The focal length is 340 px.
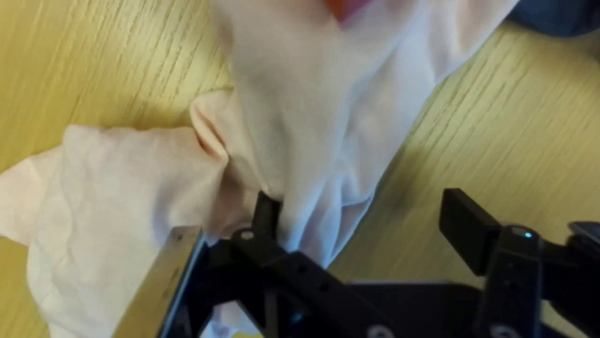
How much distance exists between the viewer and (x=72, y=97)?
161mm

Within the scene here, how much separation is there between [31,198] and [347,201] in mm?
146

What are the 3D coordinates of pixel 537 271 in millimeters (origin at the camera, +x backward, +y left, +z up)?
(-87, -59, -25)

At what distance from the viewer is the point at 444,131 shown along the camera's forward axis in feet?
0.581

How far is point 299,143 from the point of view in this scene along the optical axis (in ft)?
0.445

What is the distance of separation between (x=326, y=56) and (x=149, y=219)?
0.310 feet

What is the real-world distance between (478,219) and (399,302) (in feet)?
0.206

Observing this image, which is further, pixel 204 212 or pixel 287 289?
pixel 204 212

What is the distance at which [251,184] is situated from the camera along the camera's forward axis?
0.155 meters

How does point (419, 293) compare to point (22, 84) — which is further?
point (22, 84)

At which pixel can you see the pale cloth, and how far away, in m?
[113,188], 0.138 m

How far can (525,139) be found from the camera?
0.596 ft

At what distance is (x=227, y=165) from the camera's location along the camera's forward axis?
0.497 feet

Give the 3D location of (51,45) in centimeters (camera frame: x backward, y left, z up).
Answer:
(-15.6, 11.3, 5.7)

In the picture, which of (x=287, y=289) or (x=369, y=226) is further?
(x=369, y=226)

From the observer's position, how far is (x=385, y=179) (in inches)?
7.10

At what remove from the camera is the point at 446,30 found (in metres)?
0.144

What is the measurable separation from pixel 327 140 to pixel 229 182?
52 mm
